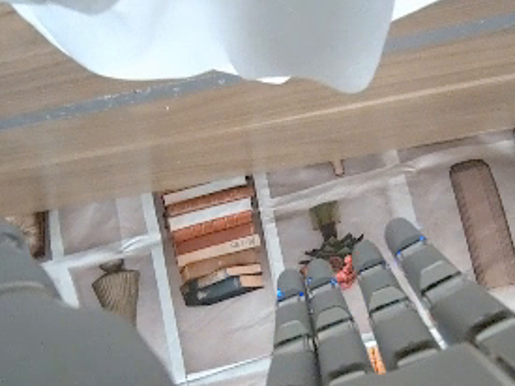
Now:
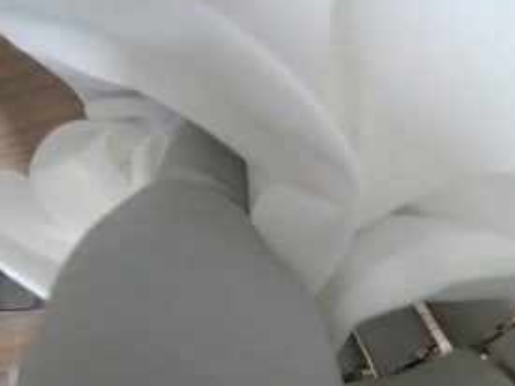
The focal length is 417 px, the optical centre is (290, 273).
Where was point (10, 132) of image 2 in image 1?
out of view
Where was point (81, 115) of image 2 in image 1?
out of view
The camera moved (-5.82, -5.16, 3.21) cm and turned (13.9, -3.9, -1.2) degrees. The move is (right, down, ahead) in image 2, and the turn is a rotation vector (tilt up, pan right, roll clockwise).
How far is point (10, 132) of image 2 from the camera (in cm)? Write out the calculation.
Match in image 1: out of view, so can't triangulate
Estimated depth ≈ 14.4 cm
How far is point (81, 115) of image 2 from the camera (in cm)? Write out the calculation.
Match in image 1: out of view, so can't triangulate
Estimated depth ≈ 13.5 cm
